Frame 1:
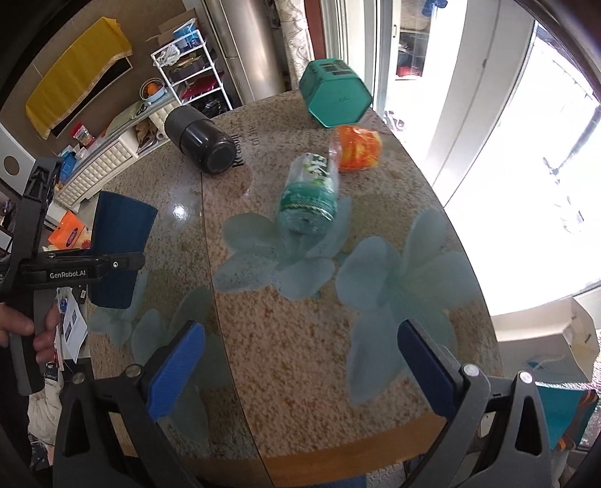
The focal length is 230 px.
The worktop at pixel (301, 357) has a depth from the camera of 23.8 cm.
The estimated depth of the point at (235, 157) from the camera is 32.7 cm.
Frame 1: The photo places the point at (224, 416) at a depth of 22.2 cm.
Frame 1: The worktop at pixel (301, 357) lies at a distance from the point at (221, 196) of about 25.1 cm.
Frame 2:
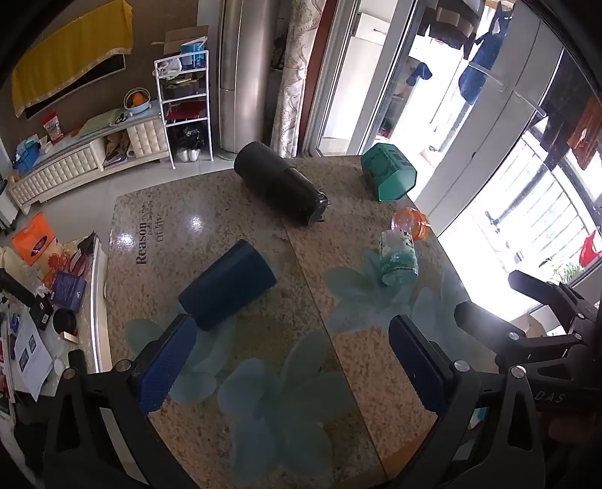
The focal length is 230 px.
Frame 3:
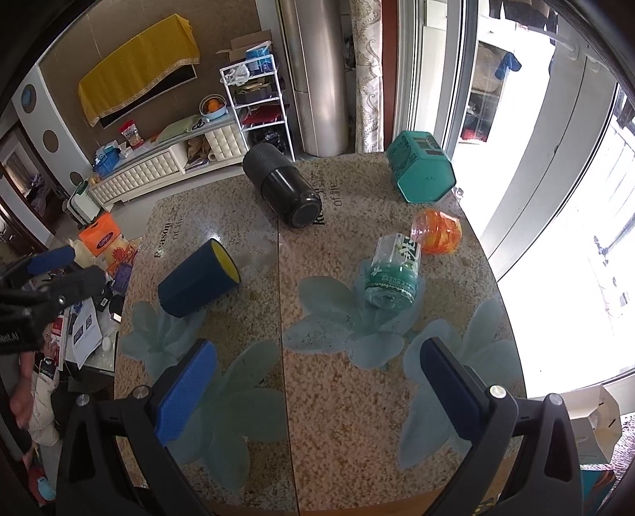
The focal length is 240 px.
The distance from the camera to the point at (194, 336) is 31.8 cm.
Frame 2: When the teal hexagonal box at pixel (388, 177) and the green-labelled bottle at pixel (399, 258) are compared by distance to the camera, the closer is the green-labelled bottle.
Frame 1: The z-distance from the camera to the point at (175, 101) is 118.9 cm.
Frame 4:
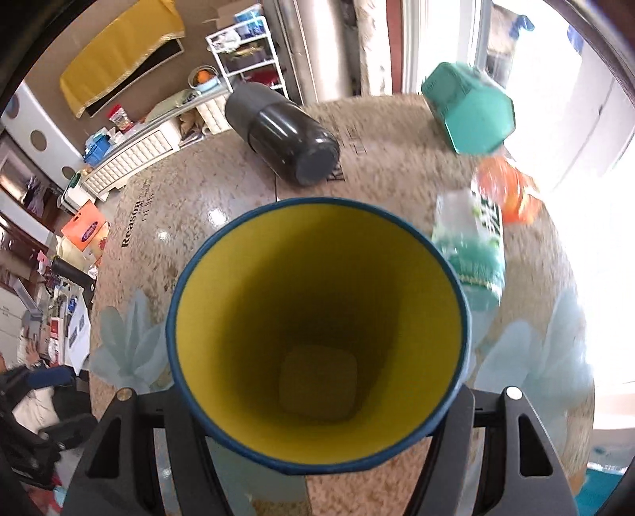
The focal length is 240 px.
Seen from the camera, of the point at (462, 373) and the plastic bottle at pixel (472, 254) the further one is the plastic bottle at pixel (472, 254).
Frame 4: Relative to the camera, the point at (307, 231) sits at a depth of 8.0 cm.
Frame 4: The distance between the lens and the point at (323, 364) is 14.5 cm.
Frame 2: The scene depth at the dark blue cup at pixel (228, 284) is 26.6 cm.
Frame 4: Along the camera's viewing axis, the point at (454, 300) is 6.1 cm out.
